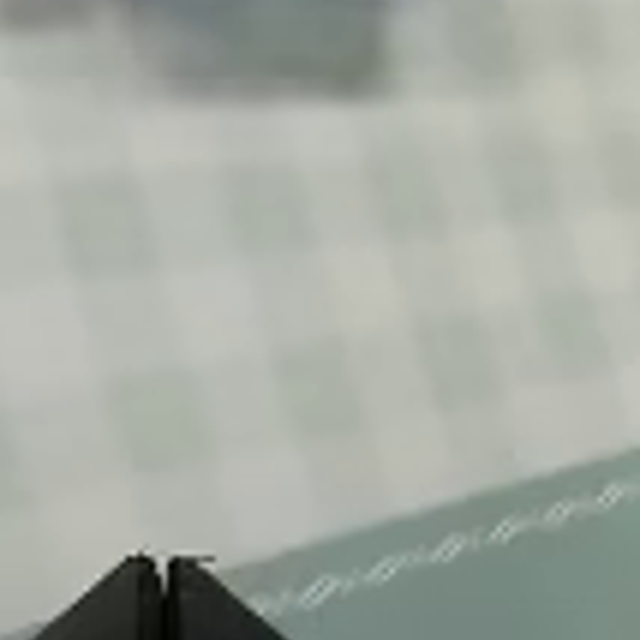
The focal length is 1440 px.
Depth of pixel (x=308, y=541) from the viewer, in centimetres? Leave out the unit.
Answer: 53.7
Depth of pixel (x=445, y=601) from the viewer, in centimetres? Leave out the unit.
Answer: 57.1
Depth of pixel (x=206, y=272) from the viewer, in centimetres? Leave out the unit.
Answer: 53.8
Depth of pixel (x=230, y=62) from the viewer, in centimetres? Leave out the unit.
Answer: 57.0
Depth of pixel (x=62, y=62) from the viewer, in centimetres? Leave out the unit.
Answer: 52.0
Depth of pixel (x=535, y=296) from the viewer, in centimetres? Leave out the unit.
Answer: 65.0
